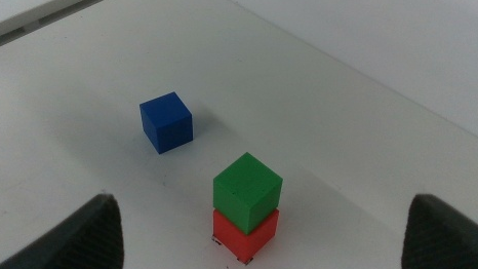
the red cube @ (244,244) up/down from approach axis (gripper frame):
Down by 229 millimeters
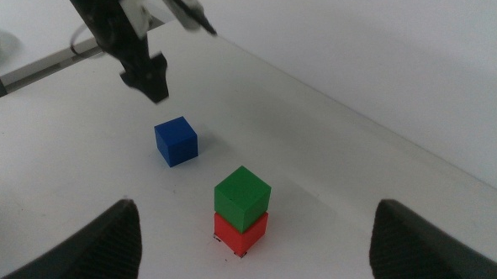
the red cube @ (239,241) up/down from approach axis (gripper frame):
Down by 231 millimeters
